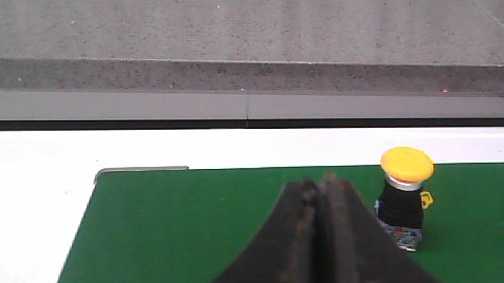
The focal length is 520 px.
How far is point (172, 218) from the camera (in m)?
0.41
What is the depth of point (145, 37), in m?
0.65
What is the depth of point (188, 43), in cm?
64.4
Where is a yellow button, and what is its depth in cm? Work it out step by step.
Pixel: (406, 164)
Opposite edges: (381, 164), (433, 164)
Size in the image = 433 − 381 = 52 px
Real size ≈ 3.8 cm
Depth = focal length × real size / size in the image = 520 × 3.8 / 52 = 38.0 cm
